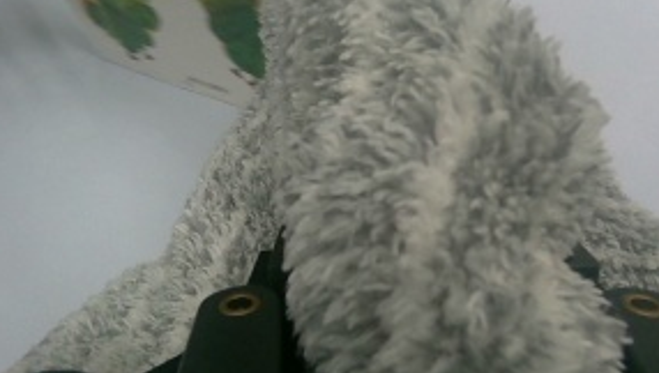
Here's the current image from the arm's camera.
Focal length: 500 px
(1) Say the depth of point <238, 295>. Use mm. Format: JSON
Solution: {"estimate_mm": 79}
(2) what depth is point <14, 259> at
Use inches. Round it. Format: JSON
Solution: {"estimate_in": 9}
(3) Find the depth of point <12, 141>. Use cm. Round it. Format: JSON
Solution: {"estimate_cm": 28}
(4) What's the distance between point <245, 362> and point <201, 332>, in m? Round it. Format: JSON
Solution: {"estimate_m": 0.01}
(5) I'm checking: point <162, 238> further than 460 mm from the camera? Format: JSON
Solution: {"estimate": false}
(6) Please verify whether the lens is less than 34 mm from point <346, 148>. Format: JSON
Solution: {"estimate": false}
